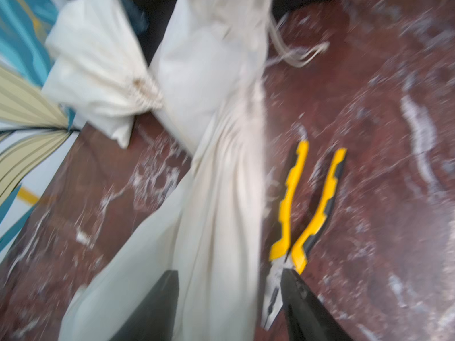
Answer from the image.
is the drawstring more right than the gripper fingers
Answer yes or no.
yes
What's the along-axis gap between the gripper tips and the drawstring? Report lengths in mm. Roughly is fine.
251
Tool frame: the drawstring's up/down offset from the tool axis? Report lengths in mm. Roughly is fine. Use signs: + is down.
-93
